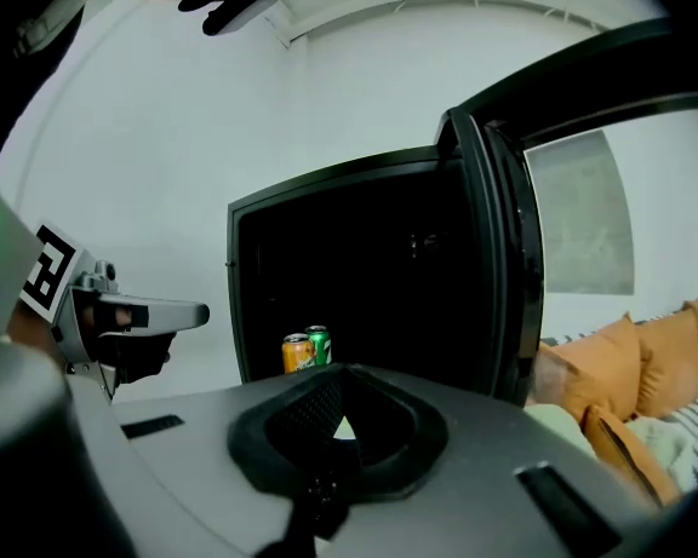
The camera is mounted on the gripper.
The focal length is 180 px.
In this image, the depth of the spot at [368, 164] is roughly 21.0 cm.
Between the spot at [274, 195] and the spot at [315, 335], the more distant from the lens is the spot at [315, 335].
Comparing how far the spot at [187, 304] and the spot at [400, 161] are from the camera, the nearer is the spot at [187, 304].
In camera coordinates, the spot at [205, 317] has a depth of 15.2 cm.
The distance of the spot at [205, 317] from the spot at [315, 335] is about 27.3 cm.
